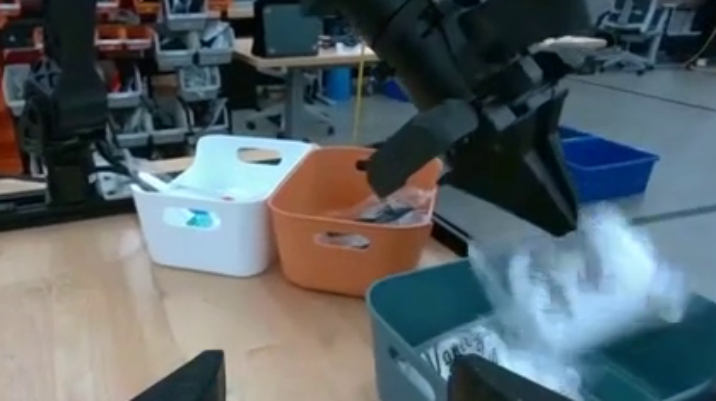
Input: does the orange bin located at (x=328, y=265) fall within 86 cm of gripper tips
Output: yes
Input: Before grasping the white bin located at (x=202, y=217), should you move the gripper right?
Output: no
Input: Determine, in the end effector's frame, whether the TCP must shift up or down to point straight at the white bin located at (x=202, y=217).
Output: down
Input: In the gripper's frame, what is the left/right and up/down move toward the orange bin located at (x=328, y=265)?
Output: right: 3.1 cm and down: 10.3 cm
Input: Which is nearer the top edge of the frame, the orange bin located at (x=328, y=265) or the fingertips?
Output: the orange bin located at (x=328, y=265)
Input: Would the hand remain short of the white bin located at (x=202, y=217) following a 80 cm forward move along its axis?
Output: no
